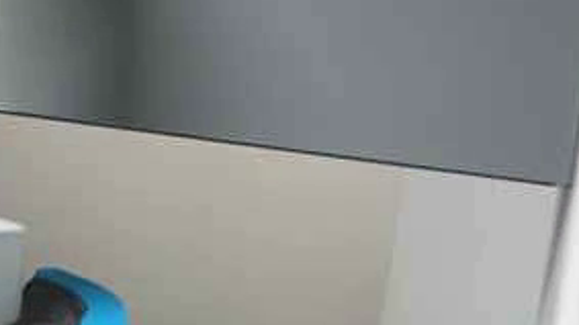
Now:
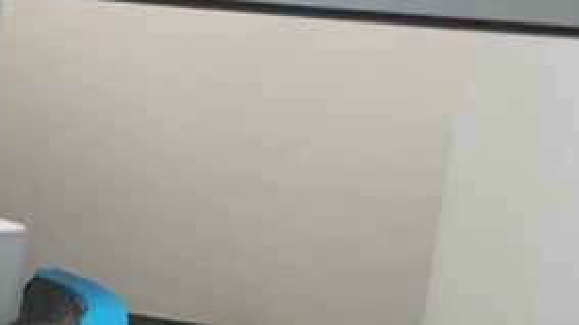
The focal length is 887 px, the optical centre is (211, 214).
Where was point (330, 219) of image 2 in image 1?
[294, 287]
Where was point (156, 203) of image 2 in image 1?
[126, 267]
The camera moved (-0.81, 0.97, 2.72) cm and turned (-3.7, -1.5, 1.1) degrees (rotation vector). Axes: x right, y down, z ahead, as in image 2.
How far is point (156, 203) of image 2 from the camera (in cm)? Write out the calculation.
In image 1: (126, 267)
Lens distortion: small
Corrected for the turn = (126, 267) rotated by (3.7, 1.5, -1.1) degrees = (150, 211)
Disparity in y = 211 - 203 = 8 px, too small to triangulate
Estimated depth: about 93.1 cm
